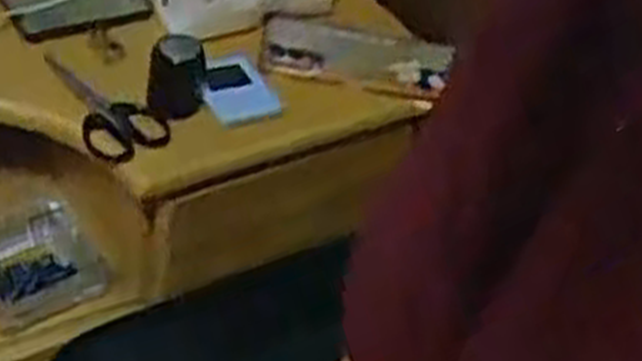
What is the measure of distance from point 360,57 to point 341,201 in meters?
0.123

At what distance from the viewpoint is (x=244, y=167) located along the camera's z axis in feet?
2.817

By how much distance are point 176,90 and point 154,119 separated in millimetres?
28

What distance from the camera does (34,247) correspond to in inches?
37.48

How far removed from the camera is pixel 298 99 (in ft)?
2.924

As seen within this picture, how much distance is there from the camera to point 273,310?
31.63 inches

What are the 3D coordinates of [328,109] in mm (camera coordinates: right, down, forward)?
(5, -55, 887)

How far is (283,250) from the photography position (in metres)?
0.977

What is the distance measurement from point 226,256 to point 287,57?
172 mm

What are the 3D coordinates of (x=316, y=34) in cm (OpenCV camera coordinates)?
(-0.5, -12.2, 95.7)

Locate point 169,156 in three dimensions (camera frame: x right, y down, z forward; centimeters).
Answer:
(-11.1, -1.8, 82.4)

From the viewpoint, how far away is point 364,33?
974mm

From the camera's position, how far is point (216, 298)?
83.0 cm

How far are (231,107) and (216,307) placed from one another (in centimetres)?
15.5

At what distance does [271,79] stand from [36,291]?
0.826 ft

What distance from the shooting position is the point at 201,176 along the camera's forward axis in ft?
2.748

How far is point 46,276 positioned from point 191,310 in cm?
15.0

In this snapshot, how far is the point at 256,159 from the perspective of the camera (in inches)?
33.60
